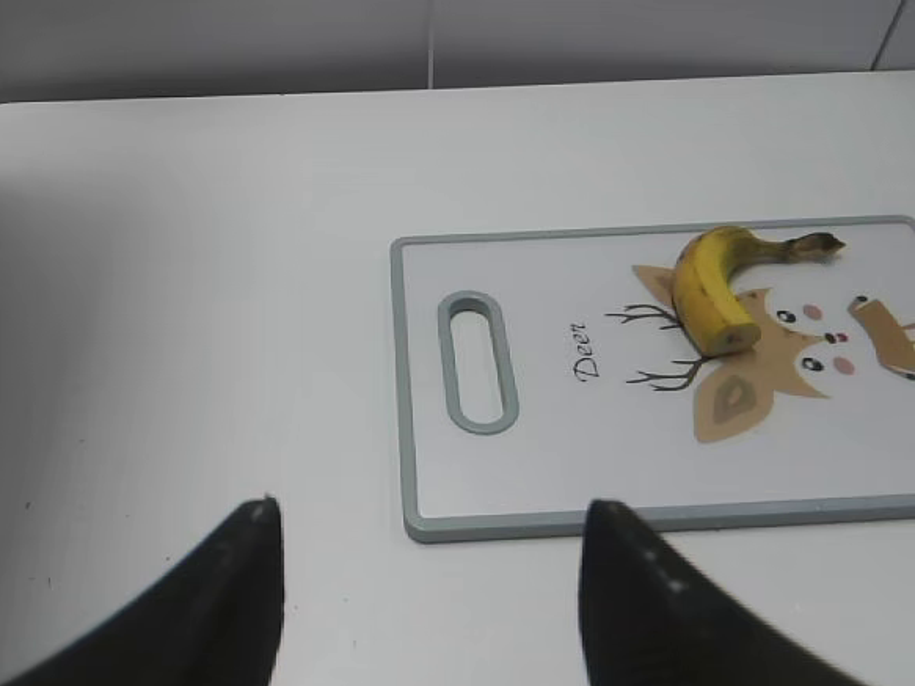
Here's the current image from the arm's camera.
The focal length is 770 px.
Input: What is the remaining forward travel for the fingers to reach the board at (539, 473)?
Output: 26cm
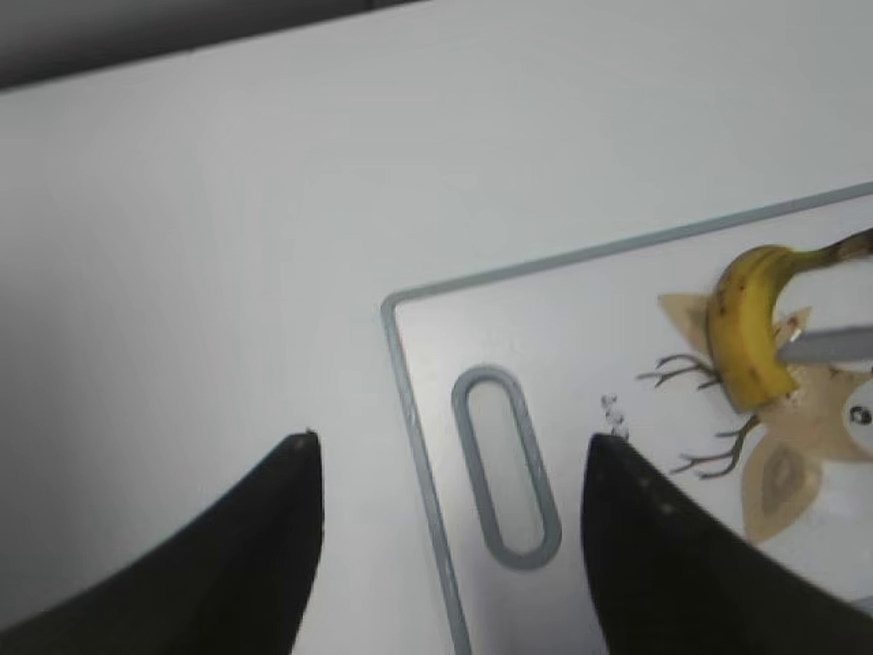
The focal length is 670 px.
Input: What is the remaining forward travel for the fingers to reach the banana at (750, 321)?
Output: 22cm
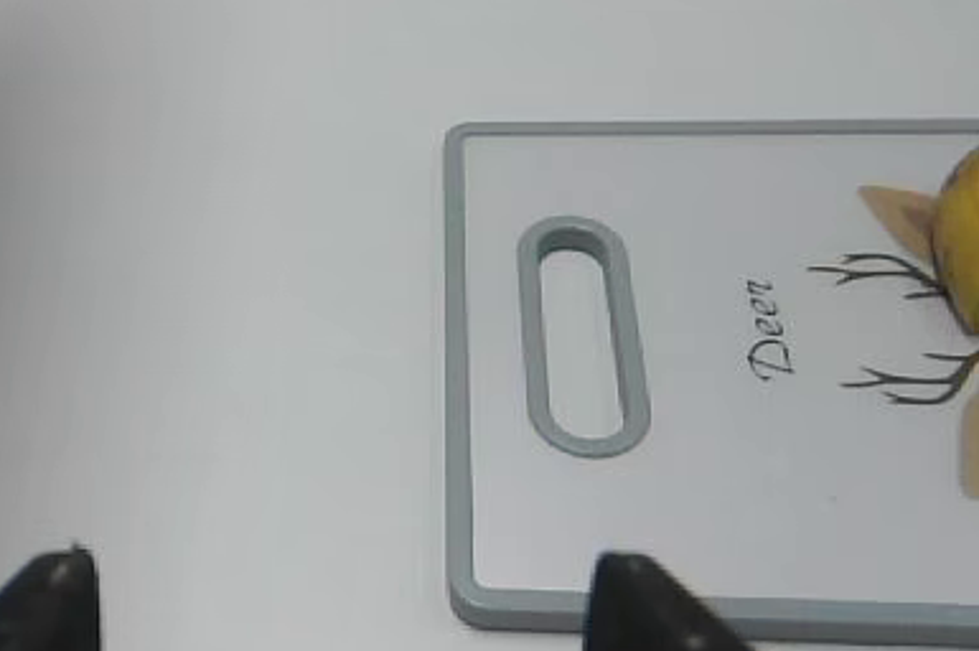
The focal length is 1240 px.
Input: What is the remaining forward travel for the fingers to reach the board at (458, 382)?
Output: 30cm
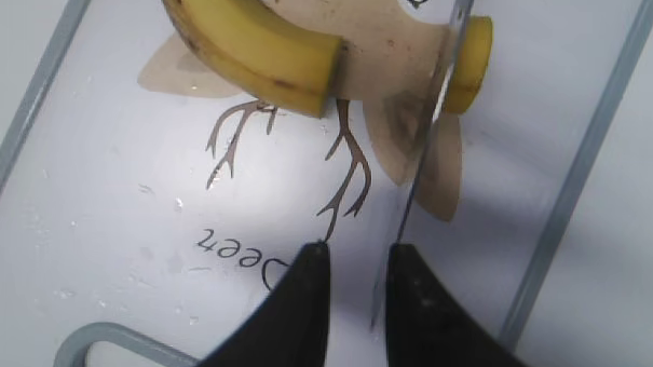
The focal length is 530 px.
Input: What is the remaining forward travel for the fingers to reach the banana at (243, 25)?
Output: 9cm
